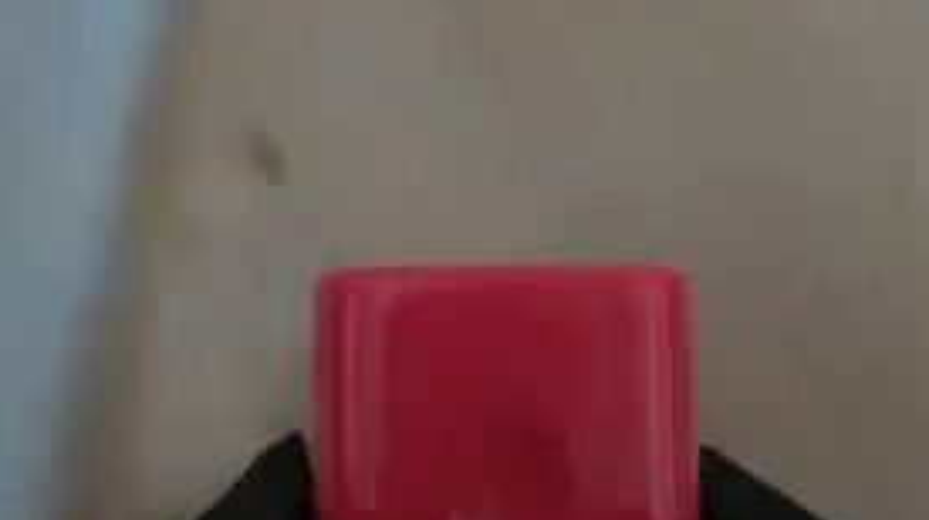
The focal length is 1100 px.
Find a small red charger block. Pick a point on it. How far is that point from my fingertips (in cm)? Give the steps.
Where the fingertips would meet: at (487, 500), depth ≈ 10.9 cm
Small red charger block: at (505, 420), depth ≈ 8.7 cm
Ahead = object depth - fingertip depth = 8.7 - 10.9 = -2.2 cm
Right of the fingertips ≈ -0.1 cm
Down from the fingertips ≈ -1.0 cm
Distance = √(ahead² + right² + down²) = √((-2.2)² + (-0.1)² + (-1.0)²) = 2.4 cm
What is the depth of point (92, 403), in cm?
13.8
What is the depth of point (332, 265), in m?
0.139
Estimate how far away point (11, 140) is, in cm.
14.0
